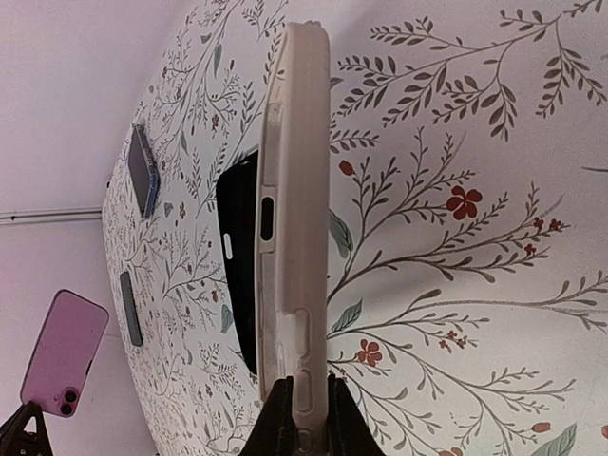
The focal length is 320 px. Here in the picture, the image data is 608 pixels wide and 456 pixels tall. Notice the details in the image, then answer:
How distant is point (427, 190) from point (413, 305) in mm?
52

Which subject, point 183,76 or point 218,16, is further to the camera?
point 183,76

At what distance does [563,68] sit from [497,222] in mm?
65

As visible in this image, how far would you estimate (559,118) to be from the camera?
0.087m

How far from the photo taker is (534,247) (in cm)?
9.9

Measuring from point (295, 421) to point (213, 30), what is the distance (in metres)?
0.313

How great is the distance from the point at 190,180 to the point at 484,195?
263 mm

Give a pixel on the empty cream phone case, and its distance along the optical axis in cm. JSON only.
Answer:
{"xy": [290, 210], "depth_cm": 7.1}

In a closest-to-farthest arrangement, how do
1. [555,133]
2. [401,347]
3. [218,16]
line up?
1. [555,133]
2. [401,347]
3. [218,16]

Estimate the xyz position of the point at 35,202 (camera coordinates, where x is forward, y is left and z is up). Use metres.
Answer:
(0.654, 0.719, 0.062)

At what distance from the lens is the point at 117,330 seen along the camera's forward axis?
2.550 ft

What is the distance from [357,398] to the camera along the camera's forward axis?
16.5 cm

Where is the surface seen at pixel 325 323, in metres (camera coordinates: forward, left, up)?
(0.072, -0.005, -0.022)

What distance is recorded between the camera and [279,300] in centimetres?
7.1

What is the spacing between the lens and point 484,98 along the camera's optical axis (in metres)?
0.108

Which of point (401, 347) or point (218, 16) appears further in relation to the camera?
point (218, 16)

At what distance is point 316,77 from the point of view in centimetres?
7.5

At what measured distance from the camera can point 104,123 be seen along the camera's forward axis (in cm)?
50.0
